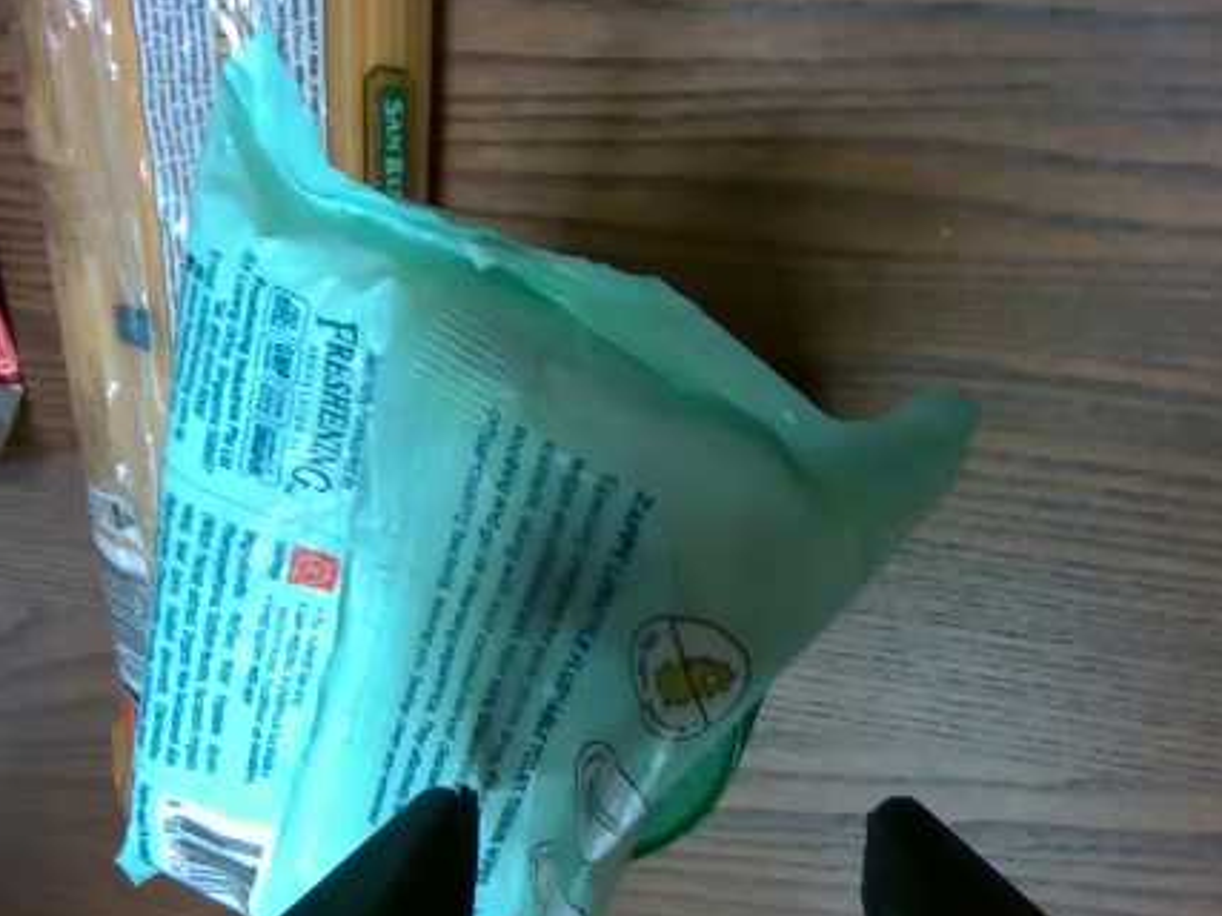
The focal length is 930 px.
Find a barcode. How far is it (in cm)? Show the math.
Location: (216, 860)
Opposite edges: (167, 843), (257, 880)
Size in pixels = sqrt((257 - 167)**2 + (880 - 843)**2) = 97 px
Physical size ~ 1.3 cm
Distance from the camera = focal length * physical size / size in pixels = 930 * 1.3 / 97 = 12.5 cm
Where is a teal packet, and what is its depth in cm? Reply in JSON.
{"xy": [528, 528], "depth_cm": 8.5}
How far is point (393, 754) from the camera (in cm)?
10.1
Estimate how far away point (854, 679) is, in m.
0.21
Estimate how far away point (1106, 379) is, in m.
0.17
